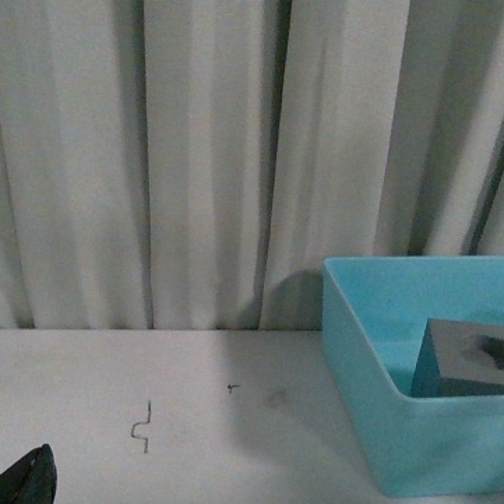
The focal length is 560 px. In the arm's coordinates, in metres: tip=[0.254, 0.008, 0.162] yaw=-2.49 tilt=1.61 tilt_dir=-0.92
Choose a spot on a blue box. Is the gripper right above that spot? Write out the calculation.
Blue box: at (426, 446)
Going straight down, the gripper lands: below the image
Gap right in the image ≈ 0.147 m
Gap up in the image ≈ 0.235 m
Image right, in the arm's axes = (cos(yaw), sin(yaw)) = (cos(-2.49), sin(-2.49)) = (-0.795, -0.606)
Image up, in the arm's axes = (-sin(yaw), cos(yaw)) = (0.606, -0.795)
Move = gap right × image right + gap up × image up = 0.147 × (-0.795, -0.606) + 0.235 × (0.606, -0.795) = (0.026, -0.276) m
Target = tip + move = (0.254, 0.008) + (0.026, -0.276) = (0.280, -0.268) m
Distance to move = √(0.026² + (-0.276)²) = 0.277 m
Lined up (within 0.02 m)? 0.277 ≥ 0.02, so no
